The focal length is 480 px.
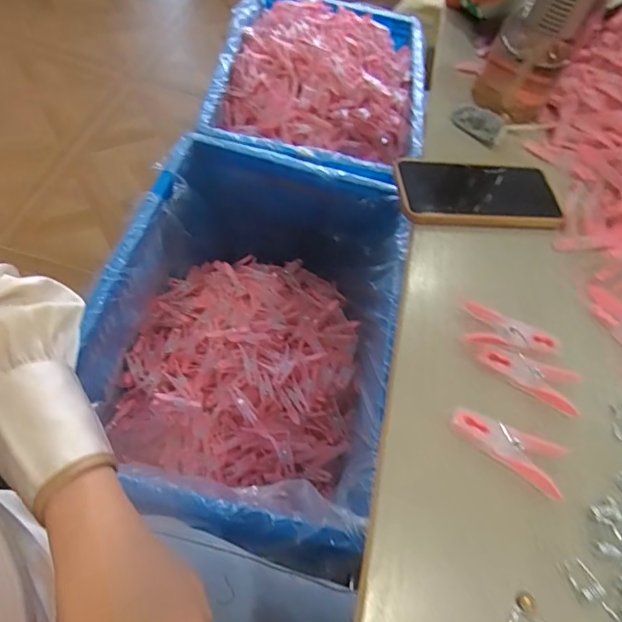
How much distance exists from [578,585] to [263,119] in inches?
38.65

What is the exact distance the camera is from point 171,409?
823 millimetres

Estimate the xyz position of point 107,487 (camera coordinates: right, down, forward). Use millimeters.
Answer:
(-113, 98, 269)

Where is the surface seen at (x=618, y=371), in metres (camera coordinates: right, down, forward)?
(0.240, 0.047, 0.378)

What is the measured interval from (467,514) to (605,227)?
1.040 feet

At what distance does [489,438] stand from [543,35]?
400mm

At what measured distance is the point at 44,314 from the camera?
30.7cm

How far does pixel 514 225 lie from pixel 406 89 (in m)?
0.845

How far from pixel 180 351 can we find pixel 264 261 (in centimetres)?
33.1

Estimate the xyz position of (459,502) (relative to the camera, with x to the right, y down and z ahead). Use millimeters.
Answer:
(96, 124, 313)

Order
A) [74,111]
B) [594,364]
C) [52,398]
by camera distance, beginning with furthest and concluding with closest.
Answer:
1. [74,111]
2. [594,364]
3. [52,398]

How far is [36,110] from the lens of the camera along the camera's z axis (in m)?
1.437

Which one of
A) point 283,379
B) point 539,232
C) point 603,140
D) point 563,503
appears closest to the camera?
point 563,503

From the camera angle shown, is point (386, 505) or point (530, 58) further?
point (530, 58)

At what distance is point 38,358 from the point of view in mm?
299

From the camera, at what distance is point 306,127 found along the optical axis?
102.4cm

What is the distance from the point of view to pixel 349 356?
90.3 cm

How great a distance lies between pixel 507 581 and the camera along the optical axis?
28.8 centimetres

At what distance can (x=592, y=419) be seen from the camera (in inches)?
13.83

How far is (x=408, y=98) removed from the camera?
1146 millimetres

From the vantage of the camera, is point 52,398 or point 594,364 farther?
point 594,364

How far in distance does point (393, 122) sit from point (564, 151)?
644 mm

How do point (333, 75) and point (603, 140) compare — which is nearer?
point (603, 140)
